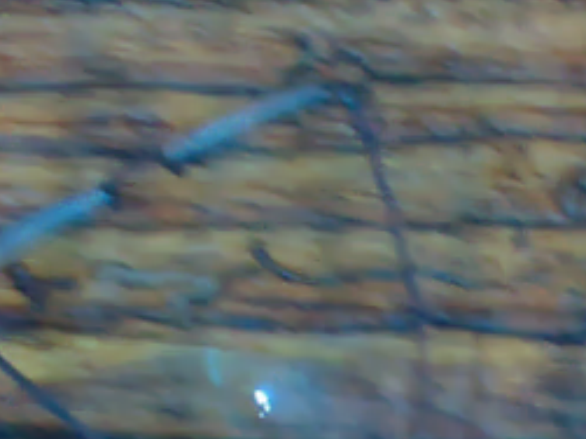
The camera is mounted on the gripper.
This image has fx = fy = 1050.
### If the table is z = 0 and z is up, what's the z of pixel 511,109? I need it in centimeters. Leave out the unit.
0

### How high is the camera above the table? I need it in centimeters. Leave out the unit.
32

